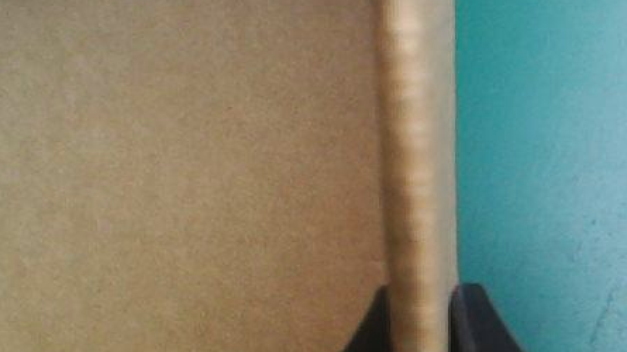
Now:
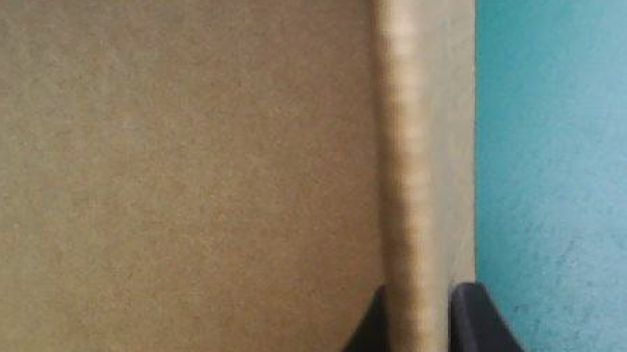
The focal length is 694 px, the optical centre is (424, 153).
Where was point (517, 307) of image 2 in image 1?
hidden
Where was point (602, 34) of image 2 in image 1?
[551, 57]
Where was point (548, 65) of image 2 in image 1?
[501, 89]
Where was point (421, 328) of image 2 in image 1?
moved
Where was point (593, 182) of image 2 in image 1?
[544, 199]
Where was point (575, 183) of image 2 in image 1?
[527, 201]
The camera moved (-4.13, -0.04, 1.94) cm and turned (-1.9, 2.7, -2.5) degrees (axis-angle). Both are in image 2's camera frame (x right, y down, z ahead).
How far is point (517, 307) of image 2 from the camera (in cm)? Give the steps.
Match in image 1: hidden, so can't triangulate
Estimated depth: about 34.4 cm
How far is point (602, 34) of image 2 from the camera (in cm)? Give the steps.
Match in image 1: (551, 57)
Lens distortion: small
Corrected for the turn = (551, 57) rotated by (1.9, -2.7, 2.5) degrees = (523, 39)
Shift in x = 523 - 602 = -79 px
Pixels from centre = 523 - 424 = 99 px
Depth = (focal length * move right - pixels from centre * move ahead) / shift = (694 * (-4.13) - 99 * 1.94) / (-79) = (-2866.22 - 192.06) / (-79) = -3058.28 / (-79) = 38.7 cm
